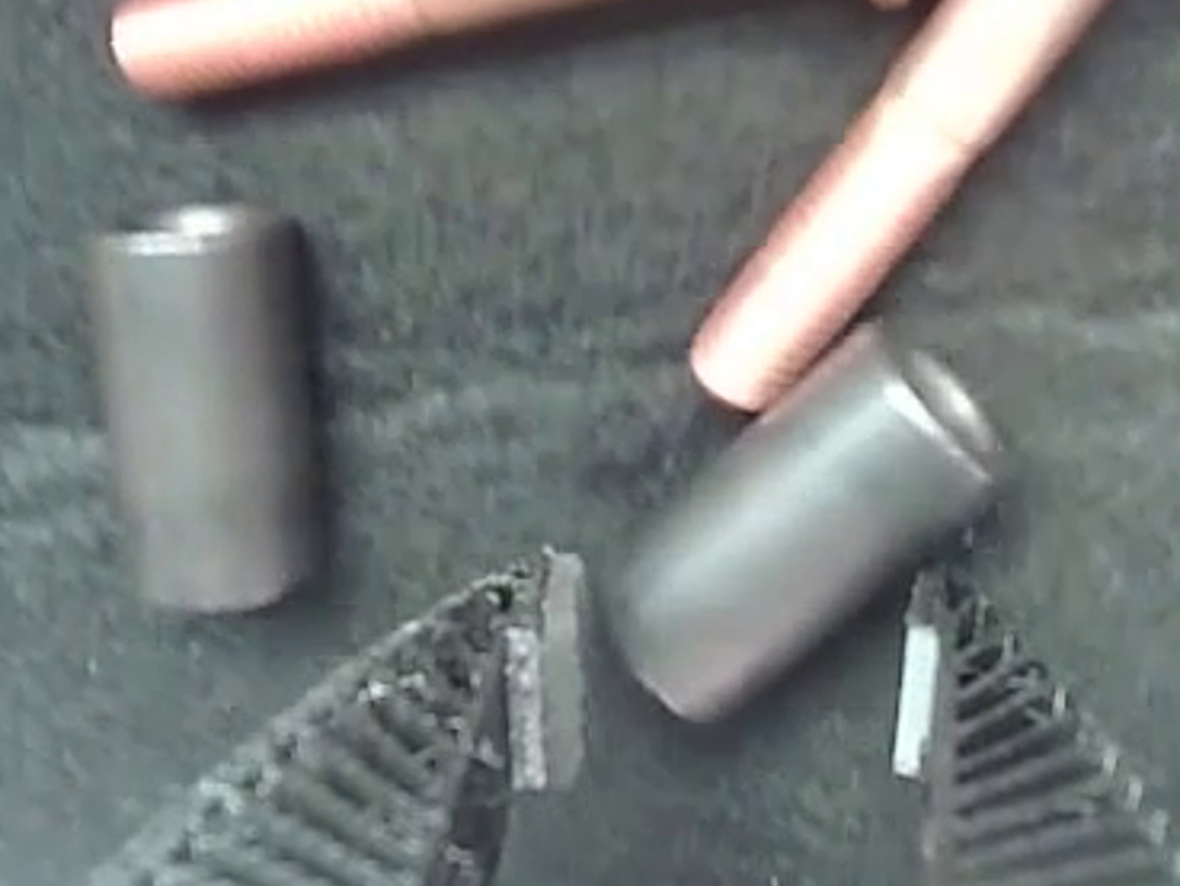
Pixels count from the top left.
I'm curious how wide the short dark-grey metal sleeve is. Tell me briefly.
From the image, the width of the short dark-grey metal sleeve is estimated at 1.8cm.
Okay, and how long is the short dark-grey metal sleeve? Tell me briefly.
The length of the short dark-grey metal sleeve is about 3.9cm.
